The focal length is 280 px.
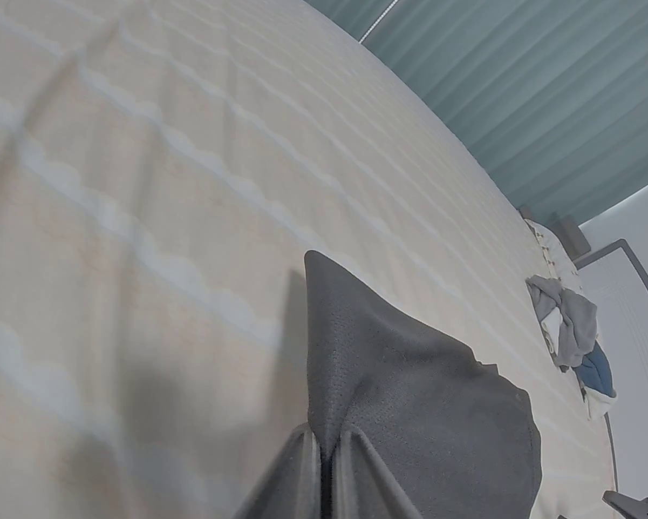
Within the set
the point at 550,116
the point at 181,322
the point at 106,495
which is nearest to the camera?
the point at 106,495

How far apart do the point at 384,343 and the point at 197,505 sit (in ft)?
0.383

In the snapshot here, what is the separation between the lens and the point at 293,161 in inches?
8.88

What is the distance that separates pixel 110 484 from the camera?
6.3 centimetres

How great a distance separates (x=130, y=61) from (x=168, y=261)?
18.3cm

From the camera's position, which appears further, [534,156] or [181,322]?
[534,156]

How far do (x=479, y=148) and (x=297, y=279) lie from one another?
159.9cm

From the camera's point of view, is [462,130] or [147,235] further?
[462,130]

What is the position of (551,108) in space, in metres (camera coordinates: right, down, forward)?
(1.142, -0.793, 1.082)

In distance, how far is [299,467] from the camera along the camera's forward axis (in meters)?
0.062

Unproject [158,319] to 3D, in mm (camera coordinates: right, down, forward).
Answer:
(-71, 25, 107)

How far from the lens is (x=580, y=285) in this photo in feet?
3.006

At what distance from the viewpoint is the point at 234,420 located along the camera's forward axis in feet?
0.340

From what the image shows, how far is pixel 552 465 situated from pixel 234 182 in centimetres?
53.4

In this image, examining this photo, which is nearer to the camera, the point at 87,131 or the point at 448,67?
the point at 87,131

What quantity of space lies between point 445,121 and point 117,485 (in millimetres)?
1654

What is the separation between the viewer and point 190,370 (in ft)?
0.342

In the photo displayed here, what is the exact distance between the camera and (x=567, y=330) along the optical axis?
466 millimetres

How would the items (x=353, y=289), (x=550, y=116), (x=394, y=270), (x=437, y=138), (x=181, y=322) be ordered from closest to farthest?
(x=181, y=322), (x=353, y=289), (x=394, y=270), (x=437, y=138), (x=550, y=116)

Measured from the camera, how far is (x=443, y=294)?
0.886 ft

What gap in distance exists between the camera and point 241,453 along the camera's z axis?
0.318 ft

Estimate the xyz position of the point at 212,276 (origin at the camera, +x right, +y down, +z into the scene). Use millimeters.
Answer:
(-55, 8, 133)

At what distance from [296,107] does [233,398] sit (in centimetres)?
28.2
